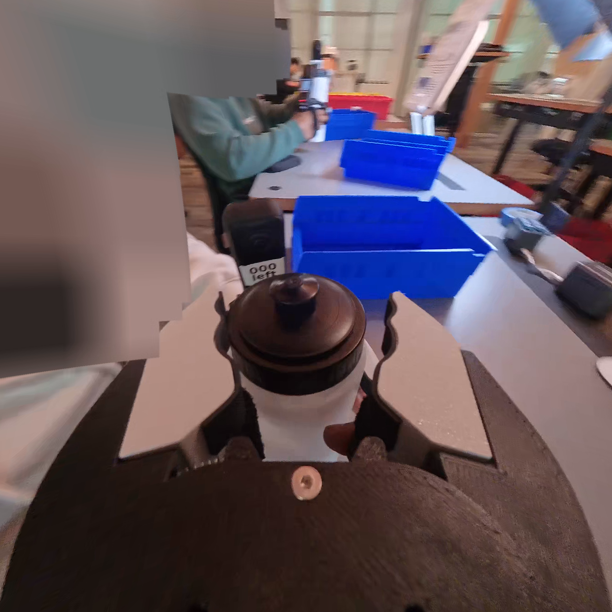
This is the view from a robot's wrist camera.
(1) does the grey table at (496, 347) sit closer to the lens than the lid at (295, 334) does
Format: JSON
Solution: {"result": false}
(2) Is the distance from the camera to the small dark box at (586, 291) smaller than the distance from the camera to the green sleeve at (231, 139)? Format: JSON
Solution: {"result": true}
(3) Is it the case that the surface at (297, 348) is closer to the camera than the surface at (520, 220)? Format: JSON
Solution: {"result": true}
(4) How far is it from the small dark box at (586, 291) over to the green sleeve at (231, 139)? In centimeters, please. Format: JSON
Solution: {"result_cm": 90.2}
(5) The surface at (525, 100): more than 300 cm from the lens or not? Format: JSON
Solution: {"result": false}
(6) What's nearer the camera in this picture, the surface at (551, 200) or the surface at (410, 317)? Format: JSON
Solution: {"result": "surface at (410, 317)"}
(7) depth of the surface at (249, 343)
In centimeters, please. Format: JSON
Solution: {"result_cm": 10.4}
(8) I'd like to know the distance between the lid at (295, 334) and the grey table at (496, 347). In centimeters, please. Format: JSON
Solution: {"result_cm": 38.5}
